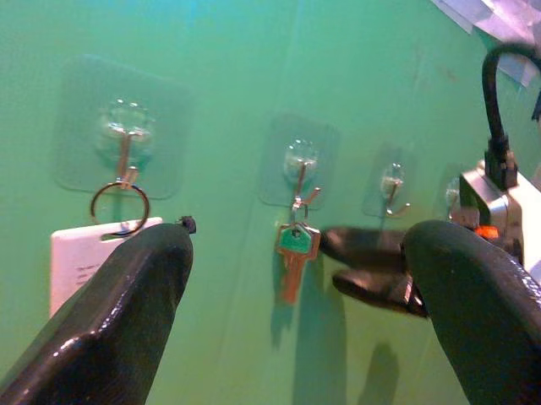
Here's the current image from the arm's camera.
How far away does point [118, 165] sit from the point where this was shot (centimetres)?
Roughly 15.5 cm from the viewpoint.
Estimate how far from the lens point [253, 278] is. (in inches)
Depth: 8.7 in.
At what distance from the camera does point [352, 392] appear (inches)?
Somewhere near 12.9 in.
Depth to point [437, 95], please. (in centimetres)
Looks like 28.1 cm.
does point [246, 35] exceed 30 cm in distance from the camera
no
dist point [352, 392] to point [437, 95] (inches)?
11.0 in
